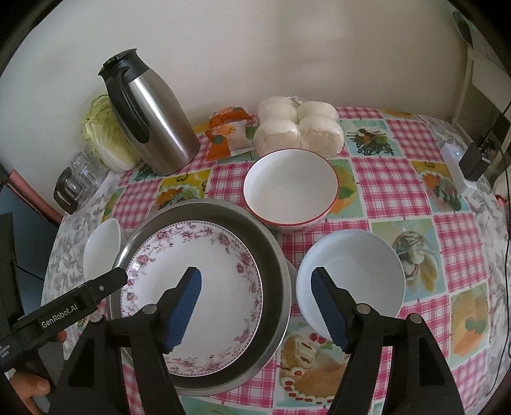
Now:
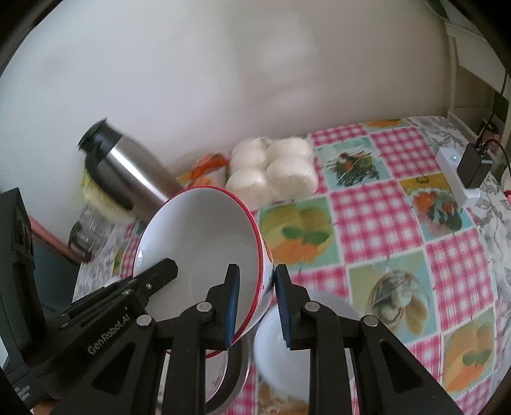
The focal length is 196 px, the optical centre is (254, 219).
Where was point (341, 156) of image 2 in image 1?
[359, 131]
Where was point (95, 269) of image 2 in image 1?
[80, 220]
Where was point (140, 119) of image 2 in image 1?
[161, 63]
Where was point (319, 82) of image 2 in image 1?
[347, 65]
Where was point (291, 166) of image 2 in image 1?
[326, 122]
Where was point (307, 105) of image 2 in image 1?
[332, 82]
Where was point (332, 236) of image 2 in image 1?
[356, 193]
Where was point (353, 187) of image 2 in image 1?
[371, 157]
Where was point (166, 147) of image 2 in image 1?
[182, 96]
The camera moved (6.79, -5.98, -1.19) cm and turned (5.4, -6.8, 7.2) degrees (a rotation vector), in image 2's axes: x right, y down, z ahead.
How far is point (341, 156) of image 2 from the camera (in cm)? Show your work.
In image 1: (359, 131)
Lens distortion: too large to triangulate
Depth ~ 33.1 cm
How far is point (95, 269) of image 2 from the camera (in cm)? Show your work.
In image 1: (80, 220)
Lens distortion: too large to triangulate
Depth ~ 46.8 cm
